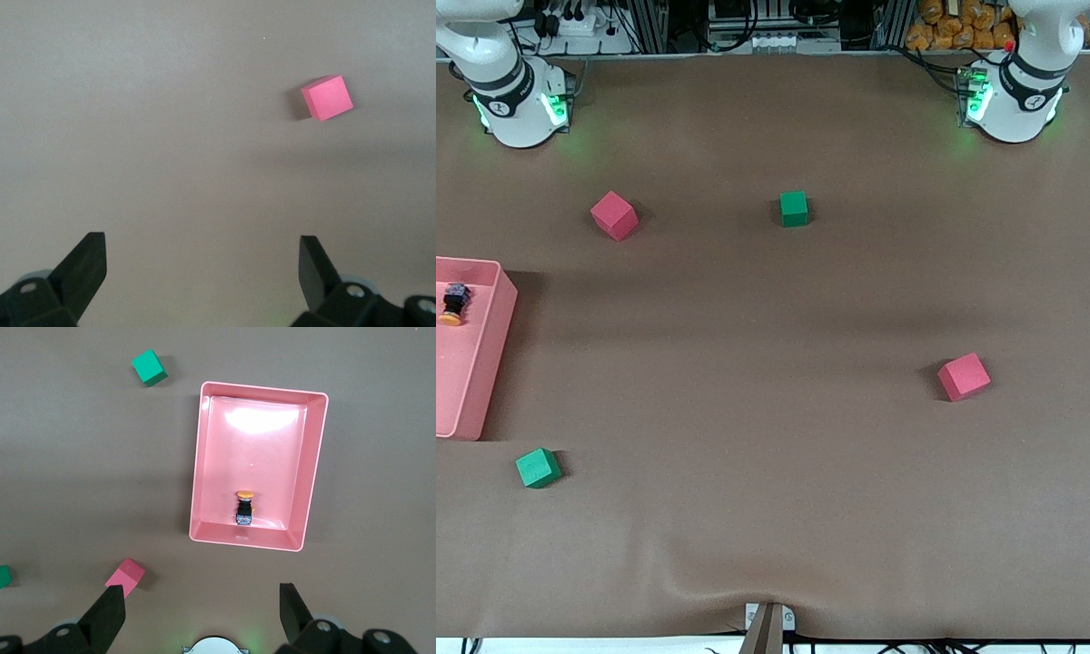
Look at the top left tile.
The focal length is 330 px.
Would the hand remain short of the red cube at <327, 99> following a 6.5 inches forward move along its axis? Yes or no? yes
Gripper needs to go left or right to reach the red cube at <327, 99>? right
